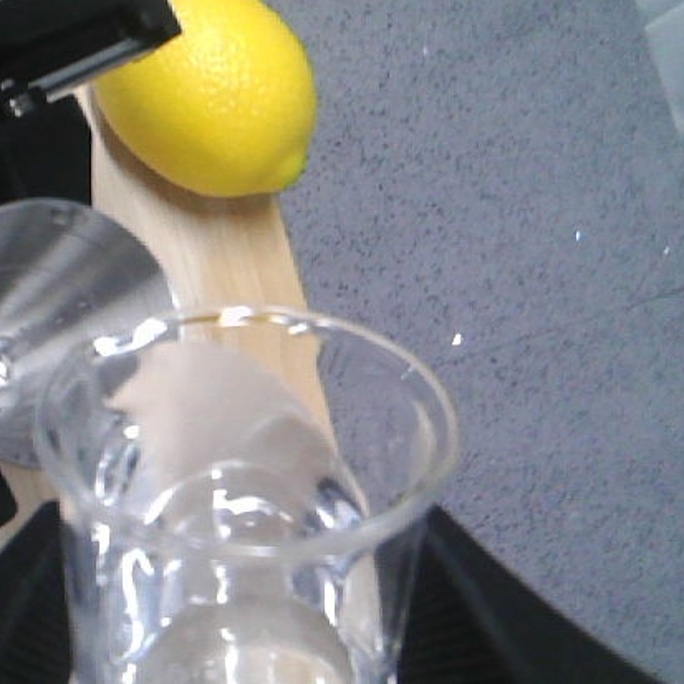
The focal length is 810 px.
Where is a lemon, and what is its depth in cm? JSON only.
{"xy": [216, 108], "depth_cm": 25.1}
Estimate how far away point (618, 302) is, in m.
0.450
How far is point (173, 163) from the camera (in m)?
0.265
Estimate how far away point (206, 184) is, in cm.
27.4
